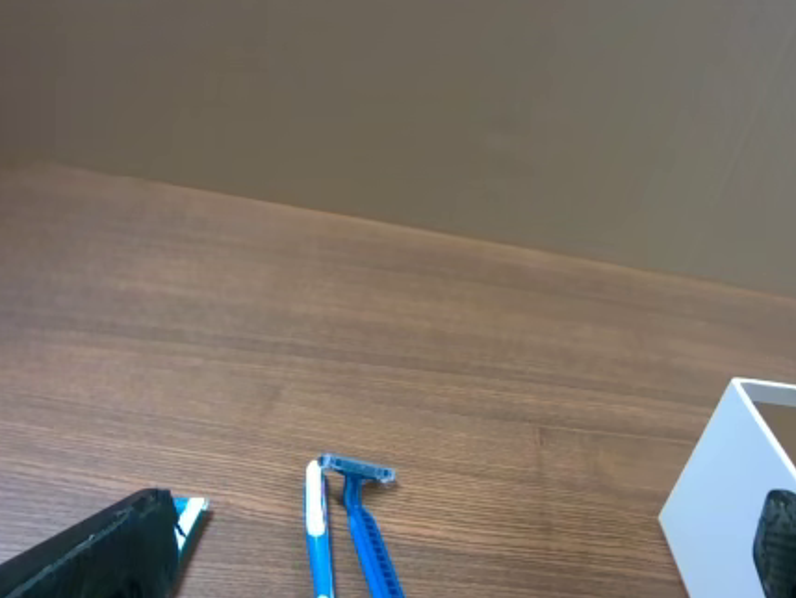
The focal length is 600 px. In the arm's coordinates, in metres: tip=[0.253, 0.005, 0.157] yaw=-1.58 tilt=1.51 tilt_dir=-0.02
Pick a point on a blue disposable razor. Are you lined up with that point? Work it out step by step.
Blue disposable razor: at (360, 472)
Where the gripper would land if lowered vertically: below the image
Gap right in the image: about -0.024 m
Gap up in the image: about 0.159 m
Image right, in the arm's axes = (cos(yaw), sin(yaw)) = (cos(-1.58), sin(-1.58)) = (-0.009, -1.000)
Image up, in the arm's axes = (-sin(yaw), cos(yaw)) = (1.000, -0.009)
Move = gap right * image right + gap up * image up = -0.024 * (-0.009, -1.000) + 0.159 * (1.000, -0.009) = (0.159, 0.023) m
Target = tip + move = (0.253, 0.005) + (0.159, 0.023) = (0.412, 0.028) m
Distance to move = sqrt(0.159^2 + 0.023^2) = 0.161 m
Lined up (within 0.02 m)? 0.161 >= 0.02, so no
